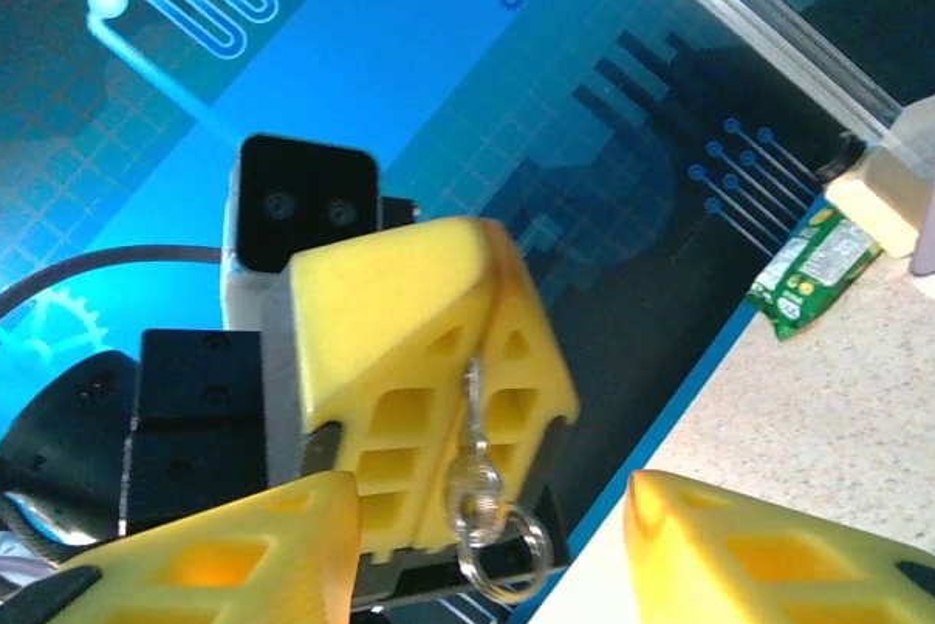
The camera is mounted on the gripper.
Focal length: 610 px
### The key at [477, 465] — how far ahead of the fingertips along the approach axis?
11 millimeters

